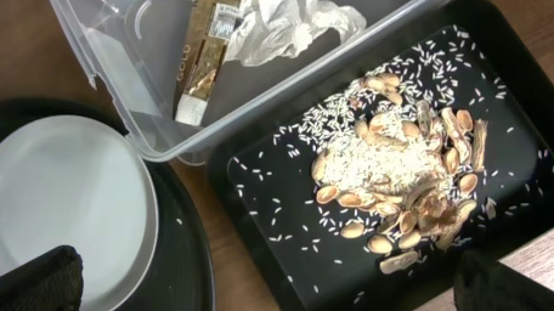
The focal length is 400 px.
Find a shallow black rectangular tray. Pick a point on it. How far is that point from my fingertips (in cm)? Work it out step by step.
Where the fingertips would meet: at (265, 269), depth ≈ 9.5 cm
Shallow black rectangular tray: at (340, 300), depth ≈ 33.7 cm
Ahead = object depth - fingertip depth = 33.7 - 9.5 = 24.2 cm
Right of the fingertips ≈ 6.4 cm
Down from the fingertips ≈ 11.6 cm
Straight-line distance = √(ahead² + right² + down²) = √(24.2² + 6.4² + 11.6²) = 27.6 cm
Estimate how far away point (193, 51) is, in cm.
34.6
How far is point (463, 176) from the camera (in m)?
0.332
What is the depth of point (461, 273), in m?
0.093
